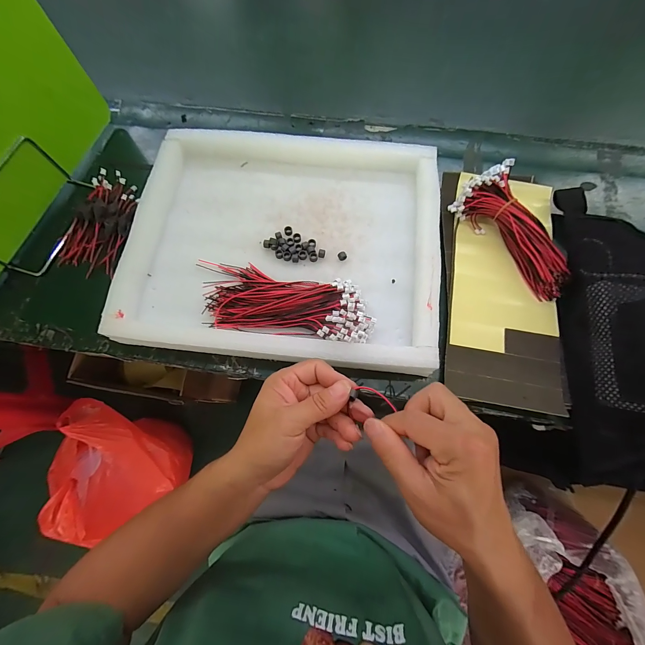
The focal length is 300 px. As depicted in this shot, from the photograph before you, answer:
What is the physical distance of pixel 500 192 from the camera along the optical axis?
35.9 centimetres

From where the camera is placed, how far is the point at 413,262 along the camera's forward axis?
36.0 centimetres

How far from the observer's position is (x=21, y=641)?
20.6 cm

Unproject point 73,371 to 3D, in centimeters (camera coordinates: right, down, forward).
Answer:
(-58.1, 11.3, 70.9)

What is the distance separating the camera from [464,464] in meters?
0.19

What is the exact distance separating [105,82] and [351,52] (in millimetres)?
456

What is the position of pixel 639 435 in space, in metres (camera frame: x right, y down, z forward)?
(0.293, 0.104, 0.281)

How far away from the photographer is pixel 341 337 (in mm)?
313

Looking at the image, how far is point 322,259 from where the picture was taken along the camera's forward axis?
1.212 ft

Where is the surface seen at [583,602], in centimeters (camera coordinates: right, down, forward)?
(43.1, 46.2, 50.2)

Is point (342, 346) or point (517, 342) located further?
point (517, 342)

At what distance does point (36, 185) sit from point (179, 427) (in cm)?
81.5

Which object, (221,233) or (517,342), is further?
(221,233)

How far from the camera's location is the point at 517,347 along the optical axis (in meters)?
0.34

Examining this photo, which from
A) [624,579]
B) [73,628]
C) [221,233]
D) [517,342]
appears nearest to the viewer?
[73,628]

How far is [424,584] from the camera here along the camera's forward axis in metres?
0.36

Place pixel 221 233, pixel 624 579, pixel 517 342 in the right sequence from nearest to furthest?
1. pixel 517 342
2. pixel 221 233
3. pixel 624 579

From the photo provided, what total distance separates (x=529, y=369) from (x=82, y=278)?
21.29 inches

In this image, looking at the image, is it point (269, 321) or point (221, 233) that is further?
point (221, 233)

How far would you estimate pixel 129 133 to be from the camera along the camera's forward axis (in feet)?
1.55

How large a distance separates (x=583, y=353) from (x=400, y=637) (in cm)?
33.6

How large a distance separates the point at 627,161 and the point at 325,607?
0.66 m

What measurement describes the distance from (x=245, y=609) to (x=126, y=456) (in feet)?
2.43
